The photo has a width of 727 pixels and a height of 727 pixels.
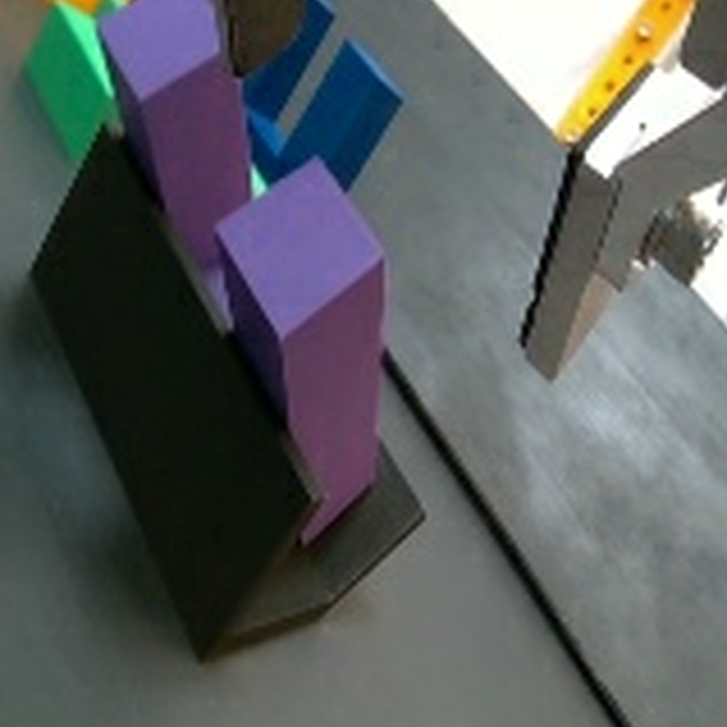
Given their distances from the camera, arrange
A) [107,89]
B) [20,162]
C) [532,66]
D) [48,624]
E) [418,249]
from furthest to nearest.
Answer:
[532,66] > [418,249] > [107,89] > [20,162] > [48,624]

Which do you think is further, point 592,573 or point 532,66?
point 532,66

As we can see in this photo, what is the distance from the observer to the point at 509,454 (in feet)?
1.344

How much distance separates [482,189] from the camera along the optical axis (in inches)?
19.44

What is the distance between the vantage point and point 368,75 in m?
0.376

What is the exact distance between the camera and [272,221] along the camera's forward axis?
0.171 metres

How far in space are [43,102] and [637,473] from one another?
1.131 ft

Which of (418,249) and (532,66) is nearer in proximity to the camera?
(418,249)

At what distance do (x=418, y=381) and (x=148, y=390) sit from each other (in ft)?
0.785

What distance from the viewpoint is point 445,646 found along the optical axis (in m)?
0.288

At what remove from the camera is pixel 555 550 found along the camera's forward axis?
38.9cm

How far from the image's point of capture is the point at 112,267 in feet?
0.711

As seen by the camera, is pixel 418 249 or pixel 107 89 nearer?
pixel 107 89

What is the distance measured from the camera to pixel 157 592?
0.194 meters

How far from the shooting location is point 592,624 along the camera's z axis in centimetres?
37.4

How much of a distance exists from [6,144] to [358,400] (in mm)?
174

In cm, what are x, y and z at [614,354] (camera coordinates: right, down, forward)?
(15.5, -0.5, 44.5)

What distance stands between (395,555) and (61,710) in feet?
0.553

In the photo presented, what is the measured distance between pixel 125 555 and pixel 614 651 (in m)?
0.268

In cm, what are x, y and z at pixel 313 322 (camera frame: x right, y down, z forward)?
(-1.2, -0.7, 16.3)

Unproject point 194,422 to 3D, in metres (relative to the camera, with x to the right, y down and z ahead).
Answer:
(-0.046, 0.012, 0.196)

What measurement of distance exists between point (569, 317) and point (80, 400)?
15.9cm

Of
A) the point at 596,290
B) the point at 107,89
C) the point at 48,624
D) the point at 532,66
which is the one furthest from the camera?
the point at 532,66
